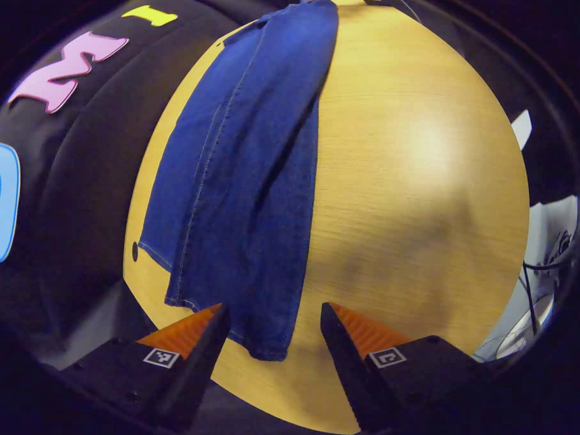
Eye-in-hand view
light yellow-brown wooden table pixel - (417, 176)
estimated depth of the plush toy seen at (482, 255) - no plush toy in this image
